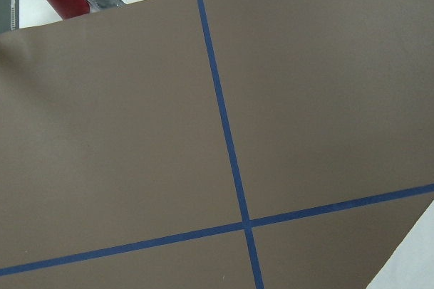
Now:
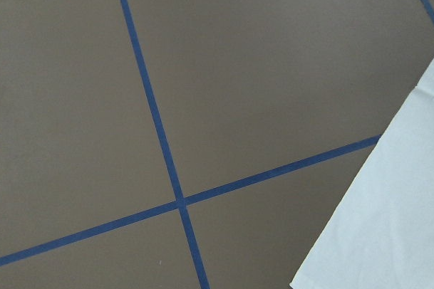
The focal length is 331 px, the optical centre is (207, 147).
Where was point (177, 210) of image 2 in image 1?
[243, 231]
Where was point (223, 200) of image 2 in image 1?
[287, 226]
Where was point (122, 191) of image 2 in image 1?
[194, 207]
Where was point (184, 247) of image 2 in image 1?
[247, 266]
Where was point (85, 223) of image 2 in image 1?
[159, 232]
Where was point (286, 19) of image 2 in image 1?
[360, 61]
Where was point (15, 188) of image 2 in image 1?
[99, 194]
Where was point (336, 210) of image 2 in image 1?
[396, 249]
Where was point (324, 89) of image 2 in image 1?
[392, 131]
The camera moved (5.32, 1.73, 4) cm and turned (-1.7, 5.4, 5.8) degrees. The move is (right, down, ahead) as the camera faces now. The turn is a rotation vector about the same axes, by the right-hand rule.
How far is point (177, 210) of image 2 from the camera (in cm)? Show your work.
Same point in image 1: (243, 231)
Lens distortion: small
With the camera's turn undone = (243, 231) rotated by (1.7, -5.4, -5.8) degrees = (219, 218)
Shift in x = 219 - 177 = 42 px
Pixels from centre = 219 - 207 = 12 px
Depth = (focal length × move right - pixels from centre × move ahead) / shift = (331 × 5.32 - 12 × 4) / 42 = (1760.92 - 48) / 42 = 1712.92 / 42 = 40.8 cm
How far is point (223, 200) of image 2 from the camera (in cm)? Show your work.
Same point in image 1: (287, 226)
Lens distortion: small
With the camera's turn undone = (287, 226) rotated by (1.7, -5.4, -5.8) degrees = (261, 208)
Shift in x = 261 - 223 = 38 px
Pixels from centre = 261 - 207 = 54 px
Depth = (focal length × move right - pixels from centre × move ahead) / shift = (331 × 5.32 - 54 × 4) / 38 = (1760.92 - 216) / 38 = 1544.92 / 38 = 40.7 cm
